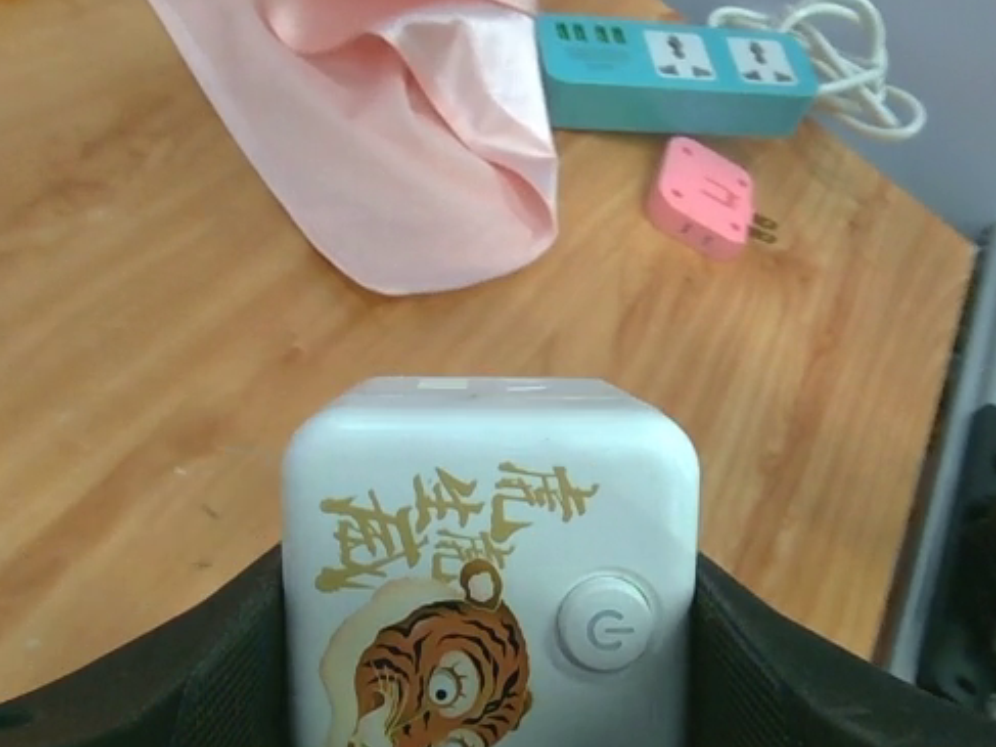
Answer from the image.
1. In a per-half count of items, which half's total, right or left, does the pink plug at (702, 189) add to?
Options: left | right
right
2. Turning the camera which way, right or left, would fail to move the pink plug toward the centre of the frame?
Options: right | left
left
